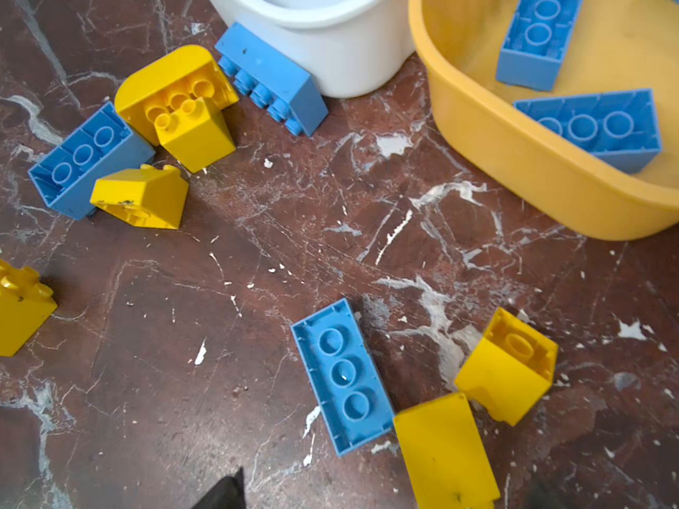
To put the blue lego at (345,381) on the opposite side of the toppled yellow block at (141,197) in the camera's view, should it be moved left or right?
left
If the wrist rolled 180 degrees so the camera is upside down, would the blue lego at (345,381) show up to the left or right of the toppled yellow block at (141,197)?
left
